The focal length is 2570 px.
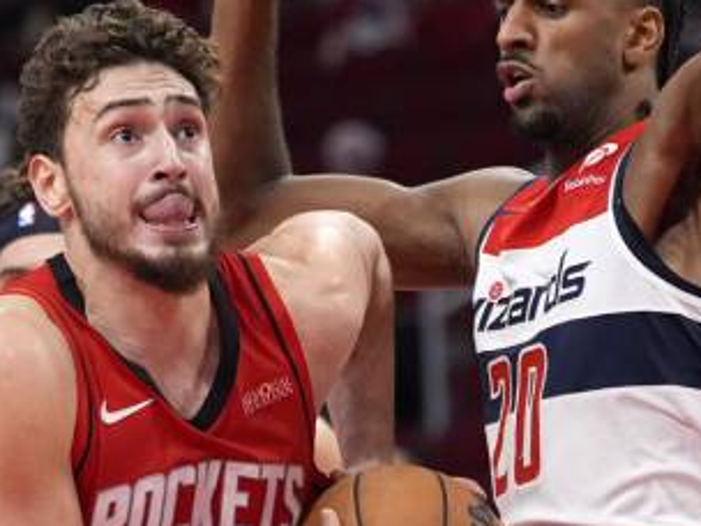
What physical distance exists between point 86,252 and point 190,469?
45 centimetres

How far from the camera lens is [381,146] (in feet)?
50.2

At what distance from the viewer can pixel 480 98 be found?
15.2 m

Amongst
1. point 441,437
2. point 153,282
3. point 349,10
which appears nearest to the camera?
point 153,282

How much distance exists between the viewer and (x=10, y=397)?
426cm

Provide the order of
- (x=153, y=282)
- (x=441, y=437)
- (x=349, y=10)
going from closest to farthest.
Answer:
(x=153, y=282), (x=441, y=437), (x=349, y=10)

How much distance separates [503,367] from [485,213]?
62 centimetres

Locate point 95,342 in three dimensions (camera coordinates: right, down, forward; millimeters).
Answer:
(-443, 138, 4461)

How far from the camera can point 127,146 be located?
4.52 metres

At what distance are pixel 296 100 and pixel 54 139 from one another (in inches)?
453

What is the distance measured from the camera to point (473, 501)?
438 cm

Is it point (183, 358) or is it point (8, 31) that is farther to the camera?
point (8, 31)

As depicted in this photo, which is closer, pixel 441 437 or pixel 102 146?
pixel 102 146

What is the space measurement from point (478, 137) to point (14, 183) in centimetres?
967

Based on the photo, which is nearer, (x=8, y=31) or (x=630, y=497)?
(x=630, y=497)

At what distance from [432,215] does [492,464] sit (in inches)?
31.1

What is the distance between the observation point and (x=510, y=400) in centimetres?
470

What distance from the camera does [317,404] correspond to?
467 cm

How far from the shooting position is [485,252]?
193 inches

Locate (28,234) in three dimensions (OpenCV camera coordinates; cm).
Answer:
(-72, -6, 572)

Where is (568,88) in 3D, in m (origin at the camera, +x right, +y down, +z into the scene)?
(0.41, -0.33, 4.88)

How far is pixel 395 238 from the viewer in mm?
5449

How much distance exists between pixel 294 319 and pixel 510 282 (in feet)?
1.35
